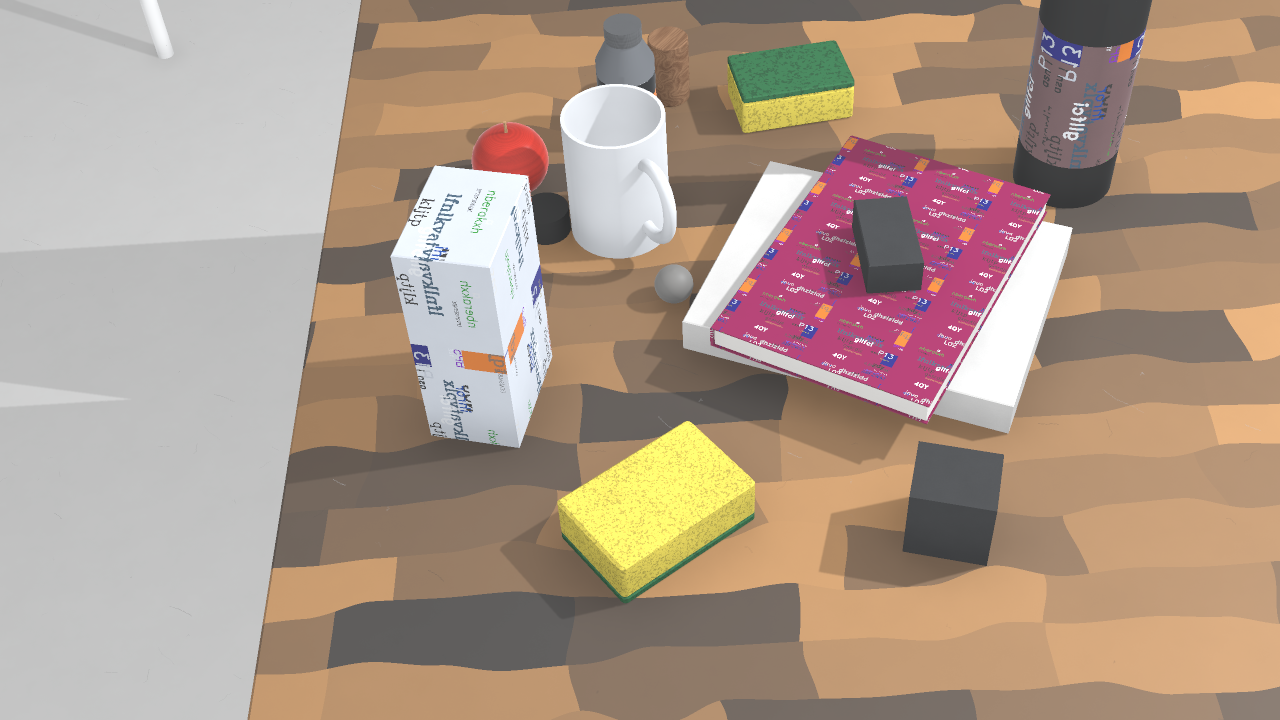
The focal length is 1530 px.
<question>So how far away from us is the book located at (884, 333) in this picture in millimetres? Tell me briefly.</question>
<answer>Its depth is about 1041 mm.</answer>
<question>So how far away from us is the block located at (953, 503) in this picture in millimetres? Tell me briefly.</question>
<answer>Its depth is about 926 mm.</answer>
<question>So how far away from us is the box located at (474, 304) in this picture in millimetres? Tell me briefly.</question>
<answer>Its depth is about 950 mm.</answer>
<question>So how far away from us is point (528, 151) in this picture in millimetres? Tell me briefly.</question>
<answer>Its depth is about 1192 mm.</answer>
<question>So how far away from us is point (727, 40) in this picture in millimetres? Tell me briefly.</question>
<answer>Its depth is about 1362 mm.</answer>
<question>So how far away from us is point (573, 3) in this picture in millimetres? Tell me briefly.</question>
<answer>Its depth is about 1415 mm.</answer>
